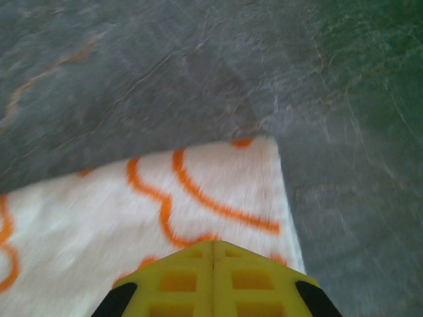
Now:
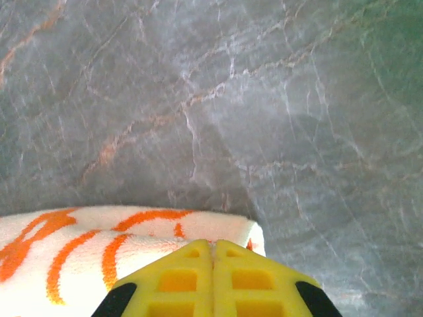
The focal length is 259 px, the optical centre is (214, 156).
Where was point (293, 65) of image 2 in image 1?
[330, 103]
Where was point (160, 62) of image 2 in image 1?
[204, 96]
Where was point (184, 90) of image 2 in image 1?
[230, 122]
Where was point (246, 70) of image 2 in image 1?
[289, 106]
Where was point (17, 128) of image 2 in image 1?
[28, 161]
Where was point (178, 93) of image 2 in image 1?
[224, 125]
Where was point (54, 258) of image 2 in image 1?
hidden
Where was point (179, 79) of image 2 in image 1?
[224, 112]
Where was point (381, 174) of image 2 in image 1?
[411, 192]
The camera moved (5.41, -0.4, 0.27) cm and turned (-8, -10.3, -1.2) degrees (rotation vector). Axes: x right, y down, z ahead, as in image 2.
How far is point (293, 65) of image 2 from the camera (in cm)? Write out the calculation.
Match in image 1: (330, 103)
Lens distortion: small
Without the rotation = (330, 103) rotated by (8, 10.3, 1.2) degrees = (400, 59)
Parallax in x = 400 - 293 = 107 px
Pixels from centre = 400 - 214 = 186 px
Depth = (focal length * move right - pixels from centre * move ahead) / parallax = (259 * 5.41 - 186 * 0.27) / 107 = (1401.19 - 50.22) / 107 = 1350.97 / 107 = 12.6 cm
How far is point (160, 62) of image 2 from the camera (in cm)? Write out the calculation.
Match in image 1: (204, 96)
Lens distortion: small
Without the rotation = (204, 96) rotated by (8, 10.3, 1.2) degrees = (253, 56)
Parallax in x = 253 - 160 = 93 px
Pixels from centre = 253 - 214 = 39 px
Depth = (focal length * move right - pixels from centre * move ahead) / parallax = (259 * 5.41 - 39 * 0.27) / 93 = (1401.19 - 10.53) / 93 = 1390.66 / 93 = 15.0 cm
